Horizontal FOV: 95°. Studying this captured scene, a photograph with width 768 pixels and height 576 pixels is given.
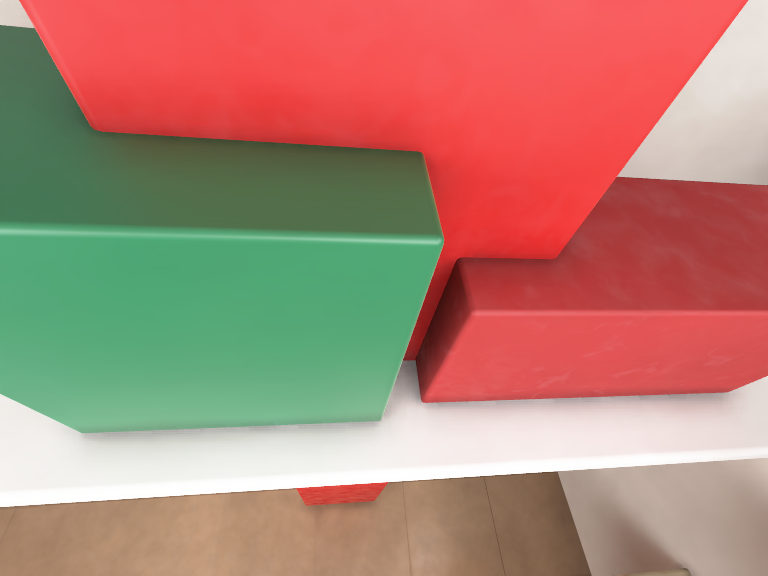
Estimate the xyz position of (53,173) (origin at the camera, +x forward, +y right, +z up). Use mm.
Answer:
(177, -166, 58)

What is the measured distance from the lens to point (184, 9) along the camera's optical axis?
0.528 feet

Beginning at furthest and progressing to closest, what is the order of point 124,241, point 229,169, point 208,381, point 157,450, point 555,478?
point 555,478
point 157,450
point 208,381
point 229,169
point 124,241

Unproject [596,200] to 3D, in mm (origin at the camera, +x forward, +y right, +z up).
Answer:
(273, 164, 68)

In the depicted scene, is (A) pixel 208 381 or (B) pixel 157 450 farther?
(B) pixel 157 450

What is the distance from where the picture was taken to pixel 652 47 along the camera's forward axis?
0.616 ft

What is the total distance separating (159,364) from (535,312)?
0.296 metres

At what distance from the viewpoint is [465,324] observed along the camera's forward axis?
0.968 ft

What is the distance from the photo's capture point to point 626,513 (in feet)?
4.498

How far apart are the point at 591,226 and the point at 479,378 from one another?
0.647 ft

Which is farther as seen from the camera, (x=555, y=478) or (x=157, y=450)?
(x=555, y=478)

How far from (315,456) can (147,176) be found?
328 mm

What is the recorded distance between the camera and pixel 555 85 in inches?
7.88

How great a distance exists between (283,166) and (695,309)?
14.08 inches

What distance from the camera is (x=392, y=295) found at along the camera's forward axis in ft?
0.706

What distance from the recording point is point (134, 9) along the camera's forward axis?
0.524 ft

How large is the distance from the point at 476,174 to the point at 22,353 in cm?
33.2

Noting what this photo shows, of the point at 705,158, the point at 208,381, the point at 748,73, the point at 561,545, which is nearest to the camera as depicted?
the point at 208,381

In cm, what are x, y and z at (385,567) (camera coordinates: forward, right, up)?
(163.7, 0.7, -129.8)

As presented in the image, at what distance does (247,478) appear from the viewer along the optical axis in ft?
1.231

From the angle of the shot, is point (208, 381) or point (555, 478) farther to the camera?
point (555, 478)

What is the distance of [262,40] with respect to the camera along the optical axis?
6.80 inches

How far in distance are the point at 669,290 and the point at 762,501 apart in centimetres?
112.2
